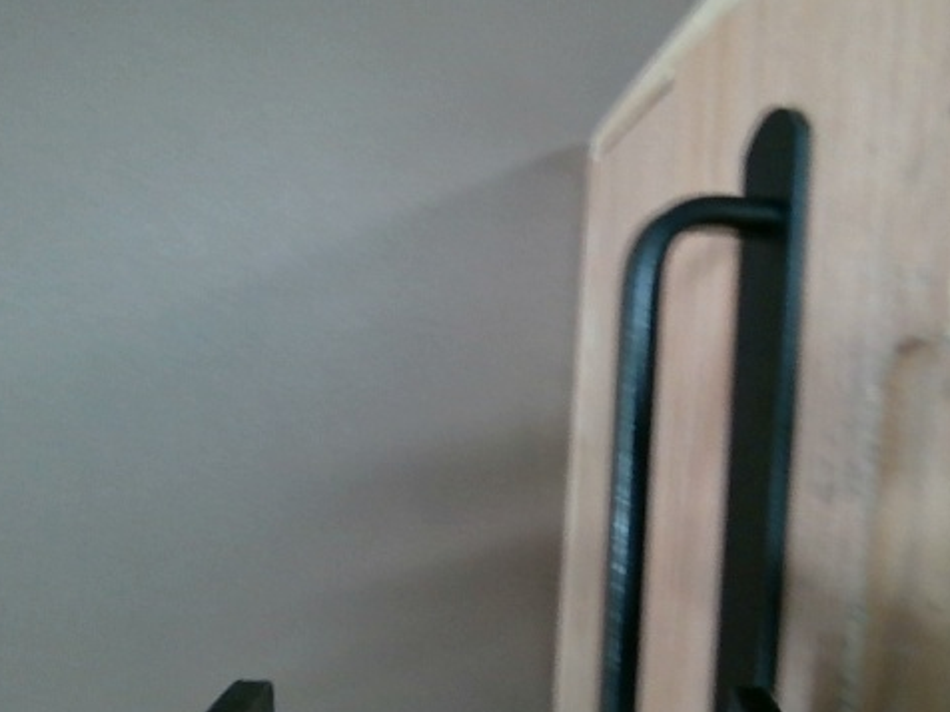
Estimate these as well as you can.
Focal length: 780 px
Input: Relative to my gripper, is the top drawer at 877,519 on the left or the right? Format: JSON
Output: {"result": "right"}
